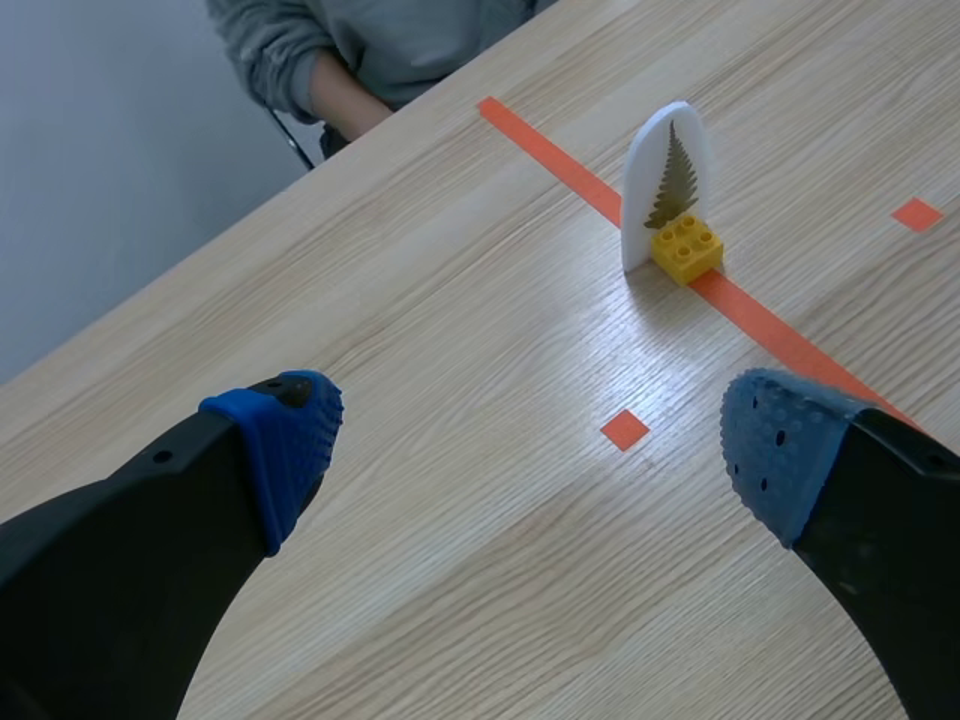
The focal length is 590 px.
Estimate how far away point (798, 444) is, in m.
0.096
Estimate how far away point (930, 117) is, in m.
0.380
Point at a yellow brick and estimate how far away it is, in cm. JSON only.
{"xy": [687, 248], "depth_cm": 36.2}
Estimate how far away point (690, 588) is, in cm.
29.2
